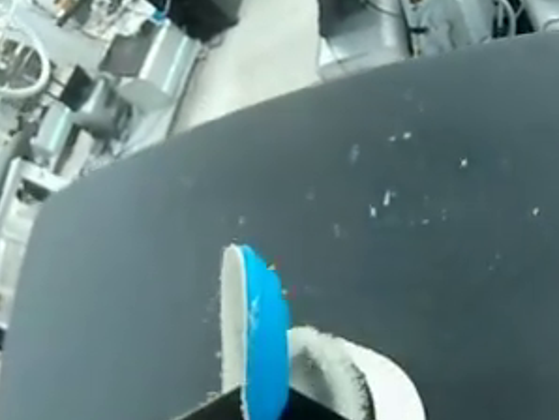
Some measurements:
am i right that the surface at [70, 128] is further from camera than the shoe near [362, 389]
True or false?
true
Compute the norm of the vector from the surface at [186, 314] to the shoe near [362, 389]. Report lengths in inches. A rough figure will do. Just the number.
6
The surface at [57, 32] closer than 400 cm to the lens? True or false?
true
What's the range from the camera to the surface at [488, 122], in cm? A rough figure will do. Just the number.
18
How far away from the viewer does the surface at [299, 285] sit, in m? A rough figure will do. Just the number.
0.21
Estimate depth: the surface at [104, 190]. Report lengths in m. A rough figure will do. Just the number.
0.40
